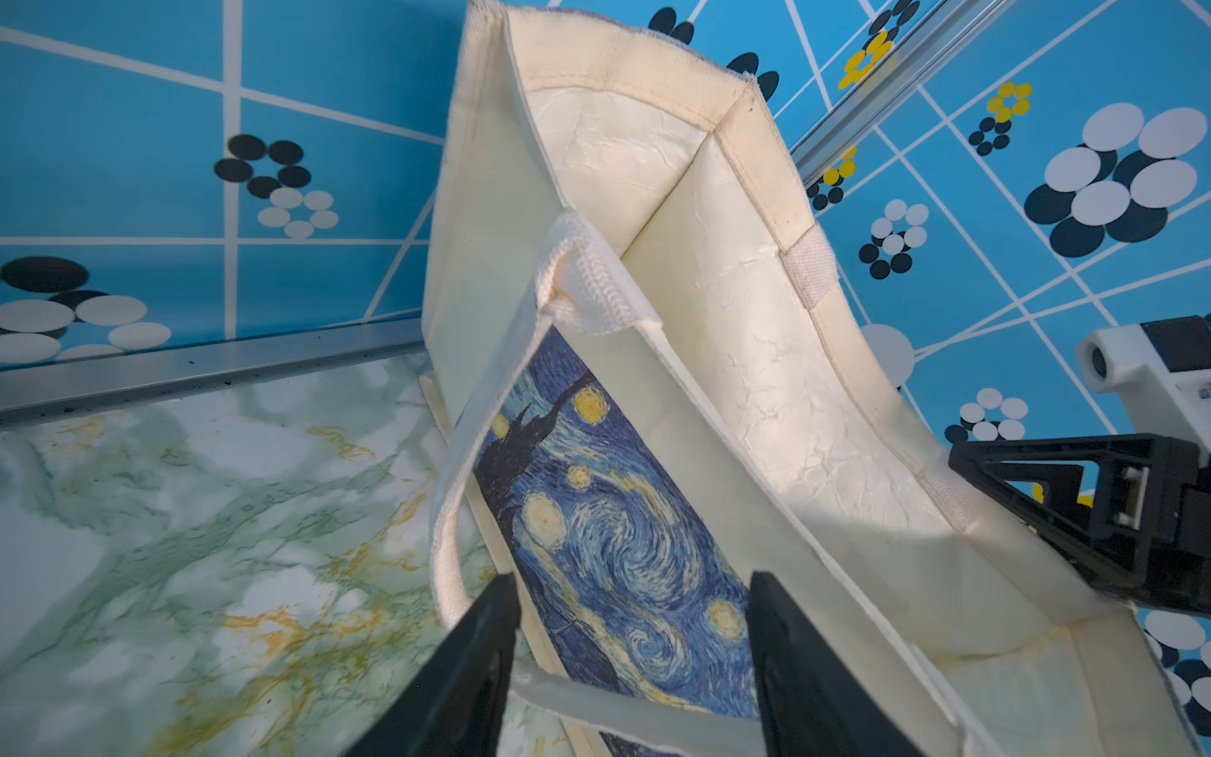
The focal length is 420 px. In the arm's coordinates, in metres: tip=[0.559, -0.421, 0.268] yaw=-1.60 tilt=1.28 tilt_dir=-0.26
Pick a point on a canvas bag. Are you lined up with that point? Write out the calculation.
Canvas bag: at (599, 122)
Where the gripper would land if lowered straight down: (366, 696)
Gap right in the picture ≈ -0.026 m (measured in the arm's xy plane; from this camera angle, the point appears right of the landing spot)
Gap up in the picture ≈ 0.181 m
Picture right, in the arm's axes = (cos(yaw), sin(yaw)) = (cos(-1.60), sin(-1.60)) = (-0.029, -1.000)
Picture up, in the arm's axes = (-sin(yaw), cos(yaw)) = (1.000, -0.029)
Move = gap right · picture right + gap up · picture up = -0.026 · (-0.029, -1.000) + 0.181 · (1.000, -0.029) = (0.182, 0.021) m
Goal = tip + move = (0.559, -0.421) + (0.182, 0.021) = (0.741, -0.400) m
Distance to move = √(0.182² + 0.021²) = 0.183 m
Lined up (within 0.02 m)? 0.183 ≥ 0.02, so no
